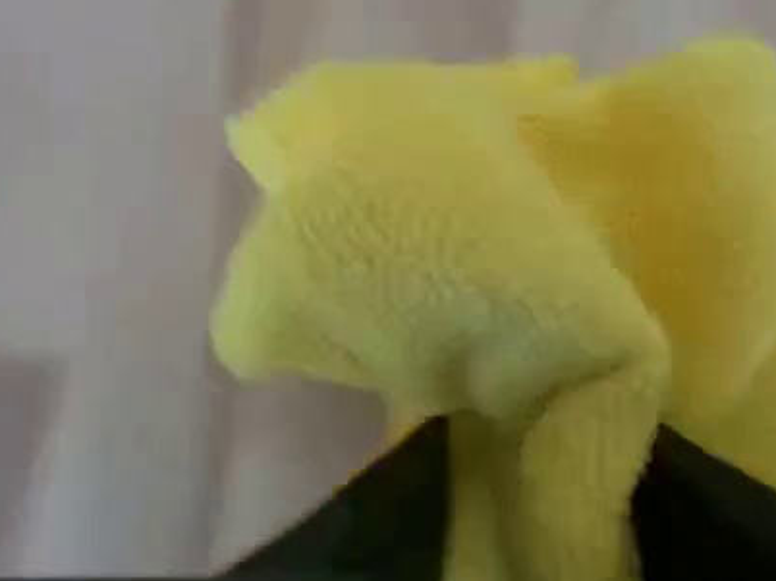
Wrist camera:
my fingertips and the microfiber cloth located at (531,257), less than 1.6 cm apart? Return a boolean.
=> False
